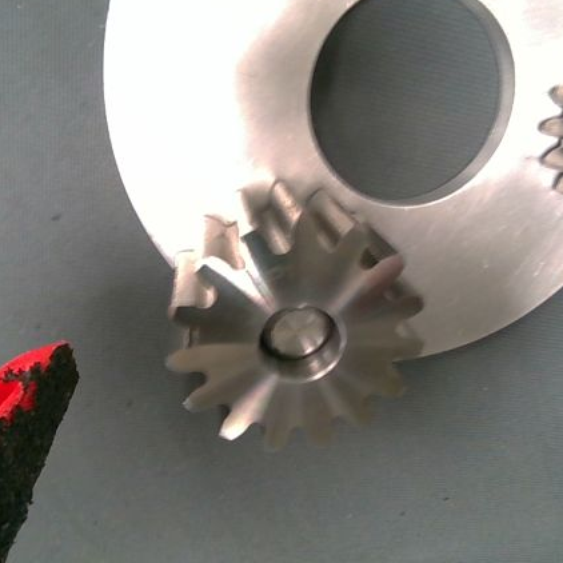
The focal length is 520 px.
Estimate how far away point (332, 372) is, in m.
0.102
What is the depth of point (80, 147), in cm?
11.8
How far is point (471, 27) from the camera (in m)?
0.123
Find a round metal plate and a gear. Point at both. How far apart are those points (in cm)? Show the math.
Round metal plate: at (223, 16), depth ≈ 10.7 cm
Gear: at (296, 308), depth ≈ 10.0 cm
Gap across the image ≈ 6.1 cm
Depth gap = 10.7 - 10.0 = 0.7 cm
Total distance = √(gap across the image² + depth gap²) = √(6.1² + 0.7²) = 6.1 cm
